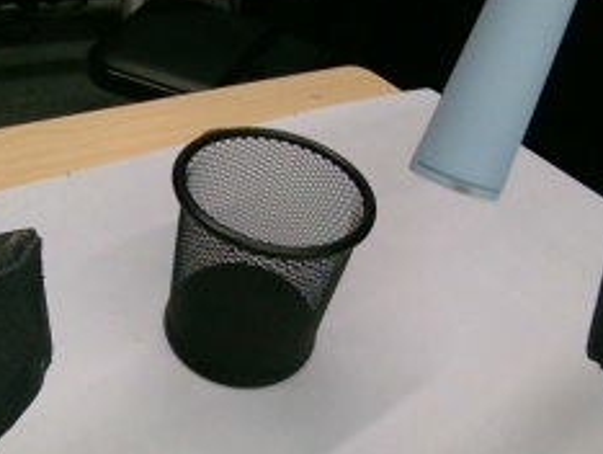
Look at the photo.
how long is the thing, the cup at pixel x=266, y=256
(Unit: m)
End to end, the cup at pixel x=266, y=256 spans about 0.126 metres.

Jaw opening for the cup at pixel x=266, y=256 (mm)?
In reality, the cup at pixel x=266, y=256 is 75 millimetres wide.

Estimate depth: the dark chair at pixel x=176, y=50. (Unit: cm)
The estimated depth of the dark chair at pixel x=176, y=50 from the camera is 104.1 centimetres.

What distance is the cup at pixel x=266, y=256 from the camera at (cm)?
From where the picture was taken, the cup at pixel x=266, y=256 is about 21.6 centimetres away.

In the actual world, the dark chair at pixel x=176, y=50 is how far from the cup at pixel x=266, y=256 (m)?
Taking depth into account, the dark chair at pixel x=176, y=50 and the cup at pixel x=266, y=256 are 0.926 metres apart.

